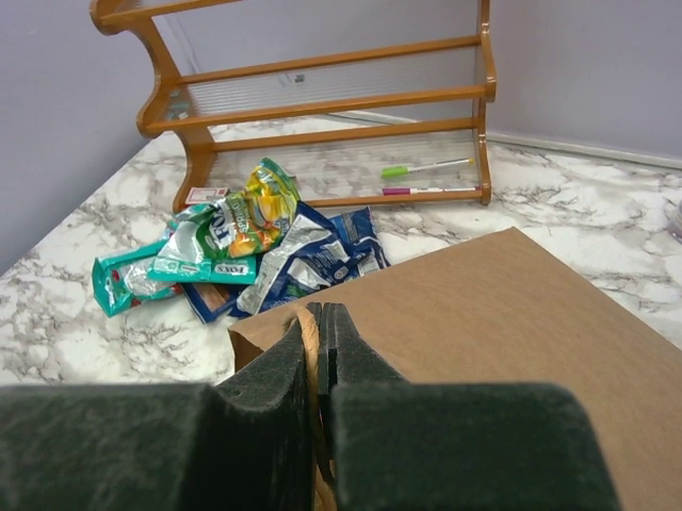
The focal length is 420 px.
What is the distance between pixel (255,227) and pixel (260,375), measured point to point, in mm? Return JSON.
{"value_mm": 495}
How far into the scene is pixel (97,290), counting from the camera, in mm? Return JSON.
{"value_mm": 546}
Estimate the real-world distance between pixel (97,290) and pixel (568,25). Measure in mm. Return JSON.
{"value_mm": 699}
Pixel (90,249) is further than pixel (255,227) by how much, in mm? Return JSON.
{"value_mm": 144}
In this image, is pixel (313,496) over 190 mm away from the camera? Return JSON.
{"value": false}
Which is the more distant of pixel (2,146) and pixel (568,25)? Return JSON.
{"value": "pixel (2,146)"}
